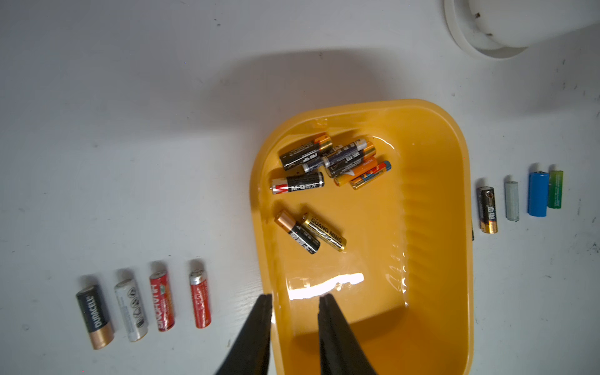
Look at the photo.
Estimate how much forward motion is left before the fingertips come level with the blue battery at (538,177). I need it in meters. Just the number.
0.156
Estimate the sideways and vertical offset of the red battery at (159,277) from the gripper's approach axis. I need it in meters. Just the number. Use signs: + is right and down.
[-0.118, 0.061]
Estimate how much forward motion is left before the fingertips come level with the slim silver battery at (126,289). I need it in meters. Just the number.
0.057
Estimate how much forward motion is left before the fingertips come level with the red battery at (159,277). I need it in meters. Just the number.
0.065
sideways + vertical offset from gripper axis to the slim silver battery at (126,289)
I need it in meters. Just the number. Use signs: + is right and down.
[-0.144, 0.066]
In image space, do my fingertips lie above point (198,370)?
yes
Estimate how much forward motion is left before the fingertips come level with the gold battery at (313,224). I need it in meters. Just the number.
0.097
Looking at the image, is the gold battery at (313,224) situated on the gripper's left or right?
right
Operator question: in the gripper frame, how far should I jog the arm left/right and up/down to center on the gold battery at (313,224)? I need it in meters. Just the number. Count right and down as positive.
[0.015, 0.032]
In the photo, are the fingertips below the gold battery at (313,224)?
yes
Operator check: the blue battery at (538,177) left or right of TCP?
right
